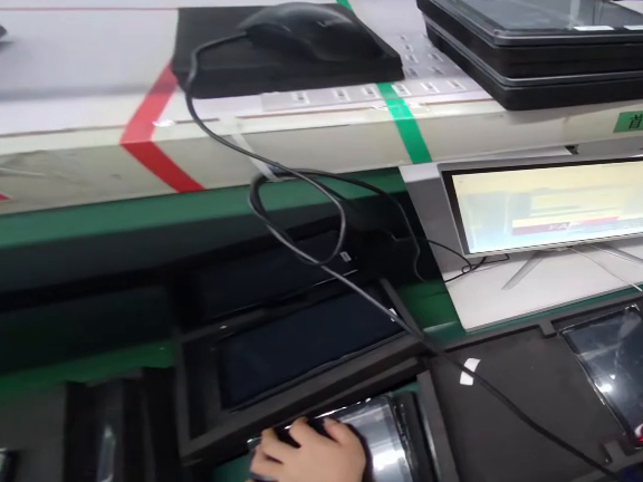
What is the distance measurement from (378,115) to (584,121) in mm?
169

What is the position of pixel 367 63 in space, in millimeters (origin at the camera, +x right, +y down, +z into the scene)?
(33, -189, 334)

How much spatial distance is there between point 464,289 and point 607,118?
46.1 cm

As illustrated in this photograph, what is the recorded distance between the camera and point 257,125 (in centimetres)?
31.0

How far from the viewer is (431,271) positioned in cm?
69.2

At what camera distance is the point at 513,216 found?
459 mm

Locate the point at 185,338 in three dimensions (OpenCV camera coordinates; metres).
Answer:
(-0.179, 0.194, 0.728)

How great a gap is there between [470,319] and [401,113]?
449 mm

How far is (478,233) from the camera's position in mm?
513

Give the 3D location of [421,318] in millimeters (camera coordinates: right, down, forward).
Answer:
(140, 175, 634)

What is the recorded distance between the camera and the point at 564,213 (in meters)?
0.447

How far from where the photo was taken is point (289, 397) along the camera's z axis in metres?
0.550

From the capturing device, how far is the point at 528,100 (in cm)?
25.4

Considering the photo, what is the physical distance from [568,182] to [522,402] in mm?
427

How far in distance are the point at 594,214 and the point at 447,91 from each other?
32.0 cm

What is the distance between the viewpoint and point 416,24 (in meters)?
0.479

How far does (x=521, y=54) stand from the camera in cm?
23.1
